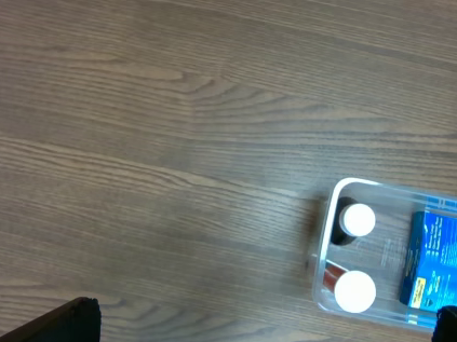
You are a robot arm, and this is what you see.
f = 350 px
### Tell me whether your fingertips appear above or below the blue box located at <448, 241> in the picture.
below

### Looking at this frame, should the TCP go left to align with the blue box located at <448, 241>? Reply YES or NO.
NO

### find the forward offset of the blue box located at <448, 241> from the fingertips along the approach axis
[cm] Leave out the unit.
27.2

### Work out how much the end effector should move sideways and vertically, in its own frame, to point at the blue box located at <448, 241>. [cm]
right by 21.3 / down by 15.5

